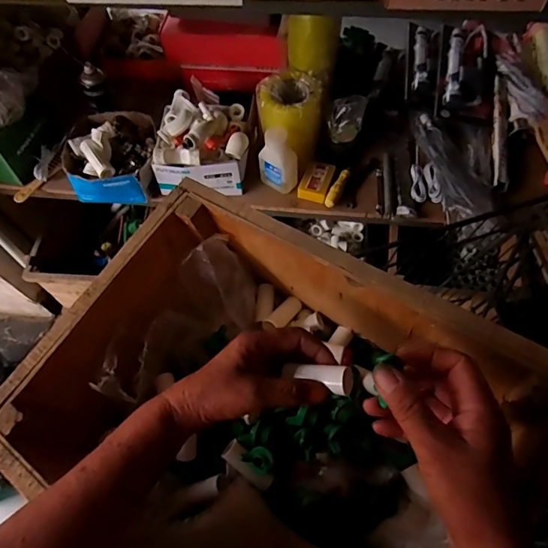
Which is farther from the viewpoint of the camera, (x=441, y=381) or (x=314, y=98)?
(x=314, y=98)

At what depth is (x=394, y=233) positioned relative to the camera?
1.181 m

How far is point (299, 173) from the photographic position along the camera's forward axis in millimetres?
1023

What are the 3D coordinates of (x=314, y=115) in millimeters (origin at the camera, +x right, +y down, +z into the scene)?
(89, -351, 965)

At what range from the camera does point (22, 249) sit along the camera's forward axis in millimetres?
1233

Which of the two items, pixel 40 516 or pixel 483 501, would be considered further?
pixel 40 516

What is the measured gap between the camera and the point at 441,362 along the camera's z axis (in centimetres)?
30.5

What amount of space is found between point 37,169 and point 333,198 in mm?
728

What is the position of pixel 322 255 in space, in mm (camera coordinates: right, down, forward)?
(44, -17, 390)

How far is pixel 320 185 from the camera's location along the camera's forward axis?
101.3 centimetres

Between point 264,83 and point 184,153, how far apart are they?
239mm

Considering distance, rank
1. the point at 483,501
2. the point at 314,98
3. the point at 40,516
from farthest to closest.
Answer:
1. the point at 314,98
2. the point at 40,516
3. the point at 483,501

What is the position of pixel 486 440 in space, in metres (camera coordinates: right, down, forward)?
(0.123, 0.096, 0.252)

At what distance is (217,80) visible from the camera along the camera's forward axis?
1.202 meters

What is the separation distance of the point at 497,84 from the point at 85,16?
1.134m

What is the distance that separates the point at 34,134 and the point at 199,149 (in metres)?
0.445

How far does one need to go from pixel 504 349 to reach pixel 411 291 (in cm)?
8.1

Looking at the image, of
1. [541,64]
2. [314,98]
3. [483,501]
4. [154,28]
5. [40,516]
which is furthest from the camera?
[154,28]

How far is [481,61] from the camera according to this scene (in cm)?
118.1

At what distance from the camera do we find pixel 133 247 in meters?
0.436

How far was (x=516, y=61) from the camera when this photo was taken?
1.178 meters

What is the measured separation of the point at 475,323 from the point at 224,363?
0.200m

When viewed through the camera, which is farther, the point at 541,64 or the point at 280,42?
the point at 541,64
